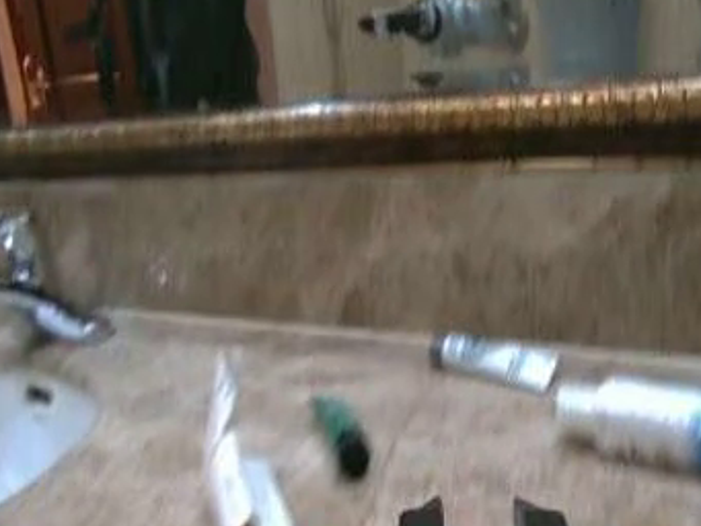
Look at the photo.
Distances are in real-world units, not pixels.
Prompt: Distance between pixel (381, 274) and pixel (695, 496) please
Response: 35 centimeters

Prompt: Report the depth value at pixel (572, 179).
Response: 55 centimeters

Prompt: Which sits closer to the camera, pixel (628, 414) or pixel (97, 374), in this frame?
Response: pixel (628, 414)

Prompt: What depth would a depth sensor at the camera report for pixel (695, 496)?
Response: 38 centimeters

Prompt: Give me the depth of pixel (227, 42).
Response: 188 centimeters

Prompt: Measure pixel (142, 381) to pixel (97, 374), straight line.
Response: 6 centimeters

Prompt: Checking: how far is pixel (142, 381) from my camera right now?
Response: 68 centimeters

